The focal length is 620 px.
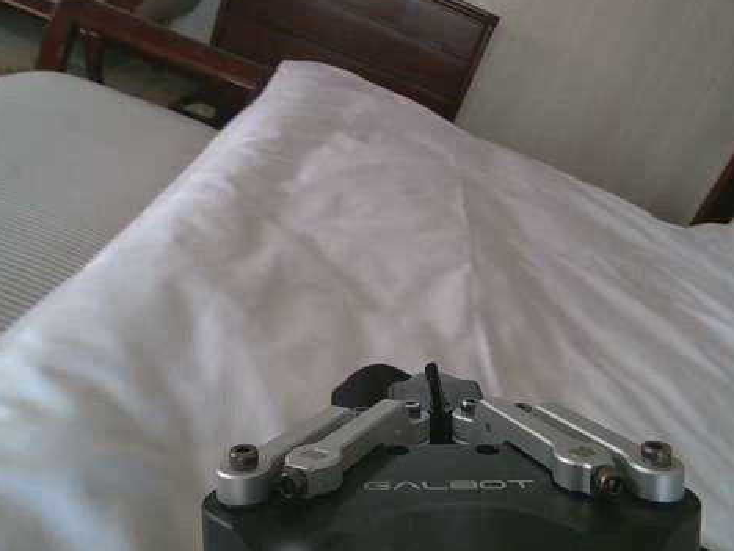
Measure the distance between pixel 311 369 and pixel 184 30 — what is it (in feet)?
10.098

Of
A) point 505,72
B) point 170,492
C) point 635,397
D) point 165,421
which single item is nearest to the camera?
point 170,492

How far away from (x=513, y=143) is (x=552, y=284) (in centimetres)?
277.4

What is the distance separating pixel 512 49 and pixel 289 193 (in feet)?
9.120

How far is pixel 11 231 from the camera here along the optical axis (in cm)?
73.2

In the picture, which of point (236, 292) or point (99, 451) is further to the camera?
point (236, 292)

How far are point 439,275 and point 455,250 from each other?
0.219 feet

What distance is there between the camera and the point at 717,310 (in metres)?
0.865

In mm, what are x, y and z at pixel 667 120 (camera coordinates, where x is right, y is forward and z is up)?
(1623, 3224, 839)

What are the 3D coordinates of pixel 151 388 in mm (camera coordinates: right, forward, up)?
(-119, 351, -62)

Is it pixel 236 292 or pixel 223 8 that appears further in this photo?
pixel 223 8

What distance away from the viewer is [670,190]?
3389mm

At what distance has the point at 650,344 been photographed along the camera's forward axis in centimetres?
67.2

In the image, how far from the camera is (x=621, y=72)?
3.137 metres

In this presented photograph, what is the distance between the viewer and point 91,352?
14.08 inches

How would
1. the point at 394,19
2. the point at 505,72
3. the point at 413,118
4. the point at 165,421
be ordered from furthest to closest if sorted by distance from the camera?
the point at 505,72 → the point at 394,19 → the point at 413,118 → the point at 165,421

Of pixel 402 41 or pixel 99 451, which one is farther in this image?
pixel 402 41

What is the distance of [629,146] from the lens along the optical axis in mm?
3296

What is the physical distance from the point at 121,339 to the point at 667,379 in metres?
0.505

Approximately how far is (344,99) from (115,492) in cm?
95.3

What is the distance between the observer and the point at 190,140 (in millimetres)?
1194

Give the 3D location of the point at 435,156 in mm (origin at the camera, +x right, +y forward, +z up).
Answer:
(115, 1022, 199)

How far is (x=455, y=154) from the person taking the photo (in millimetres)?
1096
